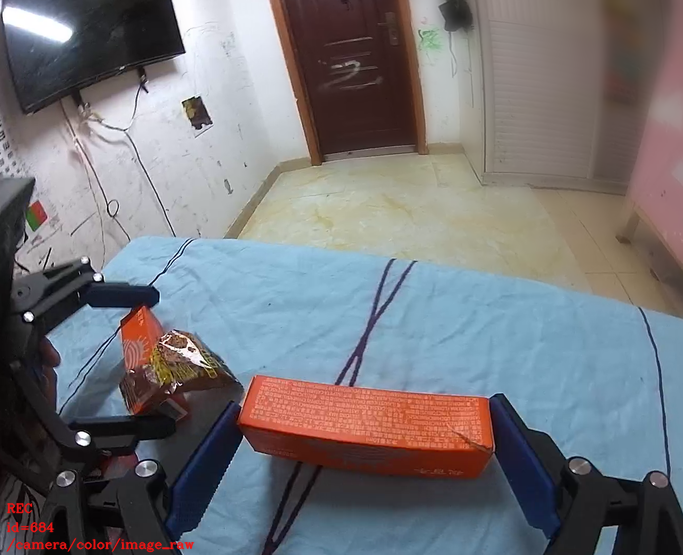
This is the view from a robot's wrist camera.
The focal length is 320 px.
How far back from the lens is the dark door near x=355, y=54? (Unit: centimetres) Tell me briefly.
Depth: 187.0 cm.
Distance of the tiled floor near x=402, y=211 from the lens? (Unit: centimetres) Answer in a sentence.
I'd estimate 168.3 cm.
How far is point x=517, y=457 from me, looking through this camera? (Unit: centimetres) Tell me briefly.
About 7.4 cm.
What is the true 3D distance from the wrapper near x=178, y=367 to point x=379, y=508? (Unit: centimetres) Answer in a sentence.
It comes to 10.9 cm.
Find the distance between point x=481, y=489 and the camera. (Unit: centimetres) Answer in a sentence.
It's roughly 9.4 cm from the lens.
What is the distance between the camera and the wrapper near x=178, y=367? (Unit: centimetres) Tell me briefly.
Around 13.3 cm.
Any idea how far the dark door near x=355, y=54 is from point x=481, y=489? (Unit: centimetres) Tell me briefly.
~243.7 cm
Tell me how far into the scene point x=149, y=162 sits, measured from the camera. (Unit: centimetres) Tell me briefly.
Depth: 113.1 cm.
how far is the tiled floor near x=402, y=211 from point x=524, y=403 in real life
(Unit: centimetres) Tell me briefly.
Roughly 163.9 cm in a straight line.
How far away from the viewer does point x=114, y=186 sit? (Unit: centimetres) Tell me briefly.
Looks like 94.7 cm.
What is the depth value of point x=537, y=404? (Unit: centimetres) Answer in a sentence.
Its depth is about 11.3 cm.
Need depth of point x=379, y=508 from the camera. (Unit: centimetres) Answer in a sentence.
The camera is 9.8 cm from point x=379, y=508.
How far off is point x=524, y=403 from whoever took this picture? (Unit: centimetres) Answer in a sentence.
Its depth is about 11.6 cm.
